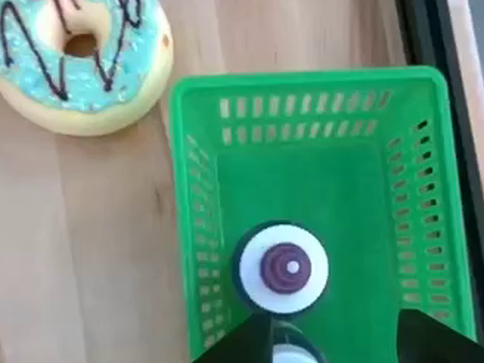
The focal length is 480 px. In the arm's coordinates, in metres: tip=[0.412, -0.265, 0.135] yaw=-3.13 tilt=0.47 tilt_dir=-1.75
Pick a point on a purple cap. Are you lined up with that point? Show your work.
Purple cap: pixel (284, 264)
Where the gripper would land: (295, 318)
Gap right in the picture ≈ -0.012 m
Gap up in the picture ≈ 0.019 m
Picture right, in the arm's axes = (cos(yaw), sin(yaw)) = (cos(-3.13), sin(-3.13)) = (-1.000, -0.012)
Picture up, in the arm's axes = (-sin(yaw), cos(yaw)) = (0.012, -1.000)
Move = gap right · picture right + gap up · picture up = -0.012 · (-1.000, -0.012) + 0.019 · (0.012, -1.000) = (0.012, -0.019) m
Goal = tip + move = (0.412, -0.265) + (0.012, -0.019) = (0.424, -0.284) m
Distance to move = √(0.012² + (-0.019)²) = 0.022 m
Lined up (within 0.02 m)? 0.022 ≥ 0.02, so no
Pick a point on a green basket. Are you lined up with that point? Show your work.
Green basket: pixel (310, 148)
Where the gripper would land: (295, 318)
Gap right in the picture ≈ 0.007 m
Gap up in the picture ≈ 0.086 m
Picture right, in the arm's axes = (cos(yaw), sin(yaw)) = (cos(-3.13), sin(-3.13)) = (-1.000, -0.012)
Picture up, in the arm's axes = (-sin(yaw), cos(yaw)) = (0.012, -1.000)
Move = gap right · picture right + gap up · picture up = 0.007 · (-1.000, -0.012) + 0.086 · (0.012, -1.000) = (-0.006, -0.086) m
Goal = tip + move = (0.412, -0.265) + (-0.006, -0.086) = (0.406, -0.351) m
Distance to move = √((-0.006)² + (-0.086)²) = 0.086 m
Lined up (within 0.02 m)? 0.086 ≥ 0.02, so no
